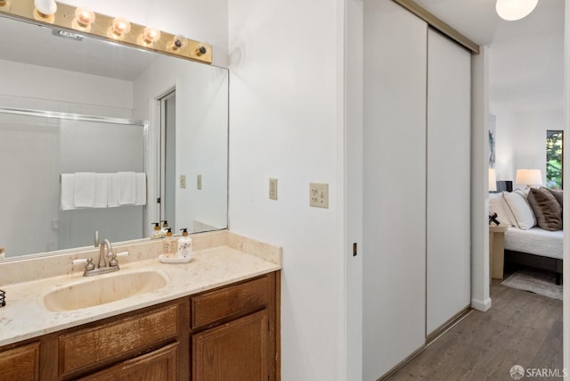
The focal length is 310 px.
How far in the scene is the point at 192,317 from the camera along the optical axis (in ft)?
4.22

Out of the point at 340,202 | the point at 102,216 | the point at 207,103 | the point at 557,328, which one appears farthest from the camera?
the point at 557,328

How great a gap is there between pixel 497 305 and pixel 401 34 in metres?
2.61

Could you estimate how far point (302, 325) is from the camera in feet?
4.91

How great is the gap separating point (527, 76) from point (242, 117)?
3835mm

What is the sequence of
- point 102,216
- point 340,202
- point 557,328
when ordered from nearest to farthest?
point 340,202
point 102,216
point 557,328

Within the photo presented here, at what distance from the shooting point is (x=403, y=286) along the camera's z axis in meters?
1.95

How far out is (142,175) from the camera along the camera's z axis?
1.75 m

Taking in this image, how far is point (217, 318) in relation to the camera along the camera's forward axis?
4.46 ft

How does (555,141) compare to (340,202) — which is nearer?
(340,202)

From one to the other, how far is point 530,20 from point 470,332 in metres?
2.44

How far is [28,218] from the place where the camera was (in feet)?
4.63

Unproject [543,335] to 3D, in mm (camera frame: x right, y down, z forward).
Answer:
(1997, 1113, 2361)

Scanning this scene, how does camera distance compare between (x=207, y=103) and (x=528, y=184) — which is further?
(x=528, y=184)

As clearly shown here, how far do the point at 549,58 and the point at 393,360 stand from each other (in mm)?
3381

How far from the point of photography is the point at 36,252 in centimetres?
140

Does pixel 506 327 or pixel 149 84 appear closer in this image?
pixel 149 84

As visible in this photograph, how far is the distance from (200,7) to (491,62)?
311 cm

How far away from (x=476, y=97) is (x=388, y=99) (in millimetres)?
1479

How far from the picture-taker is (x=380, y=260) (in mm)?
1782

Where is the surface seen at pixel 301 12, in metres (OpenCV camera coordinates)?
(0.08, -0.85, 1.46)

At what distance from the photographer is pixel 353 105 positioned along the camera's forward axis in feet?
4.33

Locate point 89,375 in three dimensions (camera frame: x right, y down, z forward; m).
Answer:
(-0.68, 0.64, 1.06)
